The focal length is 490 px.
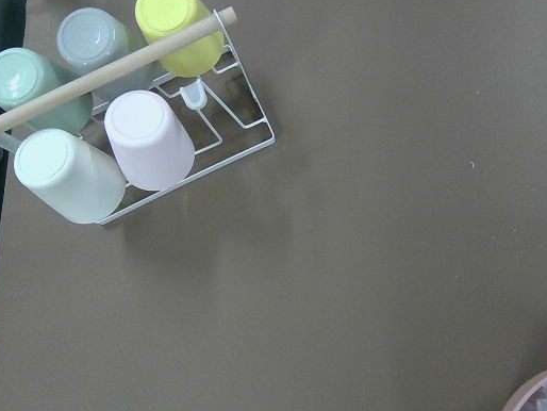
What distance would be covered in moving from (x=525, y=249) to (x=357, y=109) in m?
0.241

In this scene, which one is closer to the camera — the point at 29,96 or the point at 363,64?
the point at 29,96

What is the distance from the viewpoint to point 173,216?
1.883 feet

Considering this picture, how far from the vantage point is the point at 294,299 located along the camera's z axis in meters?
0.545

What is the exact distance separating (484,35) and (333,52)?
0.584 feet

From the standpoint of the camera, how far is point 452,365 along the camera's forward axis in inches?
20.35

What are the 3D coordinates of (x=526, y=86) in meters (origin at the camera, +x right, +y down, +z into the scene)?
(0.290, -0.136, 0.553)

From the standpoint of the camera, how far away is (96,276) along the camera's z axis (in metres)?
0.572

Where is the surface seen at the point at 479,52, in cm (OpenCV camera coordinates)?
(24.0, -17.9, 56.5)

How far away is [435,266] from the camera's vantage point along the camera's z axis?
0.534 meters

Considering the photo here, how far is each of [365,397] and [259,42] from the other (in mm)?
422

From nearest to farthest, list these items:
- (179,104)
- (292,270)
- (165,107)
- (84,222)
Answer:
(165,107) → (84,222) → (292,270) → (179,104)

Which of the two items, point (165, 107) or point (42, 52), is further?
point (42, 52)

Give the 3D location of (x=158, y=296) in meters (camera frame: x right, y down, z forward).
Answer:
(-0.129, 0.101, 0.561)

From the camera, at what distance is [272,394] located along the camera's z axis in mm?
532

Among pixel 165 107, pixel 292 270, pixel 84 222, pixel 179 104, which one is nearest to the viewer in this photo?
pixel 165 107

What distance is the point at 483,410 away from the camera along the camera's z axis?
507 millimetres

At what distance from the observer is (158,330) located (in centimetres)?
55.5

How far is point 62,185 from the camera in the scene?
428mm

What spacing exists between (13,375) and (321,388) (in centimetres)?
34.1

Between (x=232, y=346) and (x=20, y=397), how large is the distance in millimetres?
240

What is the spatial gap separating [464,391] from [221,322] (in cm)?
26.6

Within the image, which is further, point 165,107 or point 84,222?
point 84,222
